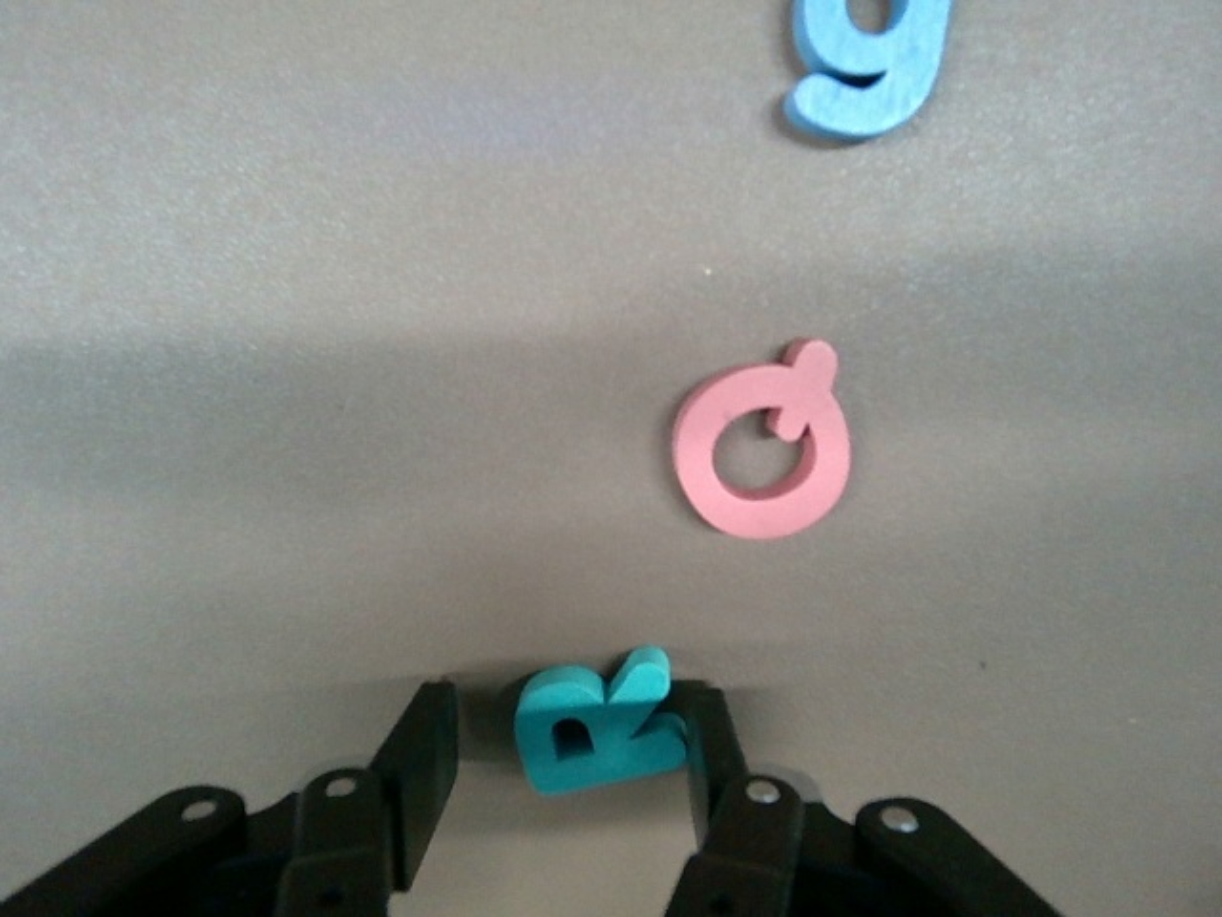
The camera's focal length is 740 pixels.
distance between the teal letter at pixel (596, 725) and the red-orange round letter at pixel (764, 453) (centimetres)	6.3
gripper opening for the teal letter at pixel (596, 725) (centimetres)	2.9
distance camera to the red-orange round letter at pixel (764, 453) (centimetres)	14.3
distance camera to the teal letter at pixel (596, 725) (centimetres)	14.6
